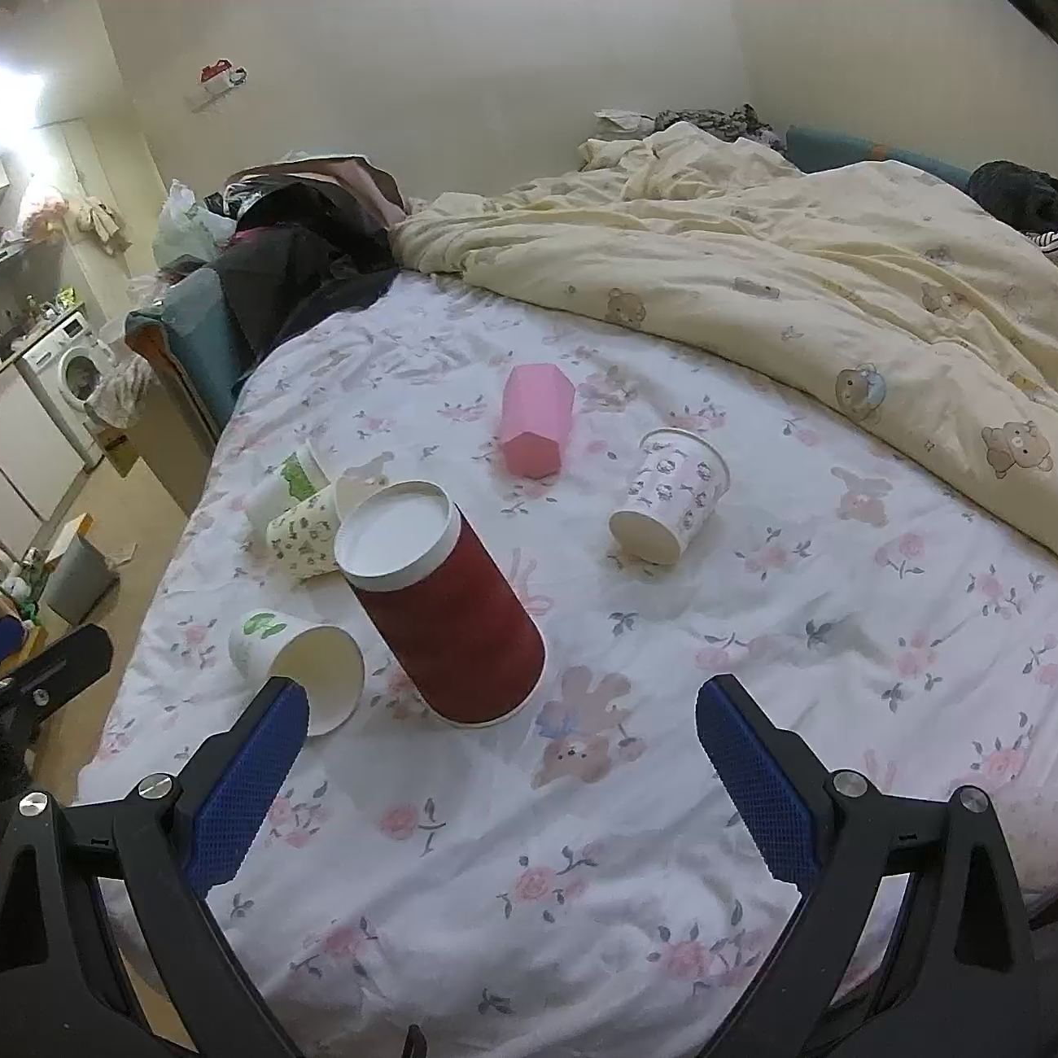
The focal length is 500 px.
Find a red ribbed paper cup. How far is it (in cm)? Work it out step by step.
Position in the image: (456, 626)
Edges: (386, 641), (498, 568)
Span in the image = sqrt((498 - 386)^2 + (641 - 568)^2) = 134 px
Actual span: about 6.5 cm
Depth = focal length * actual span / span in the image = 500 * 6.5 / 134 = 24.3 cm
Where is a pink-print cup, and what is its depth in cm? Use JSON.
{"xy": [677, 487], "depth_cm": 30.3}
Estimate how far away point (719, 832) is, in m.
0.20
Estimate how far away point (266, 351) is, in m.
0.70
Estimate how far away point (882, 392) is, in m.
0.31
